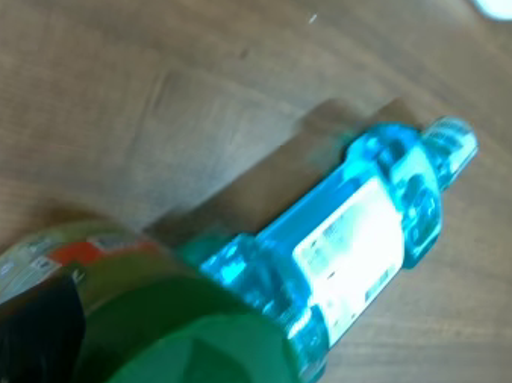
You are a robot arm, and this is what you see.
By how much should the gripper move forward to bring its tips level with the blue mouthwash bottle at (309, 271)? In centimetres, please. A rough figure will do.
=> 8cm
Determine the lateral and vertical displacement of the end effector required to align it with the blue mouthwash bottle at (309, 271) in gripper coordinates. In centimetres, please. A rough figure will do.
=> 1cm left, 7cm down
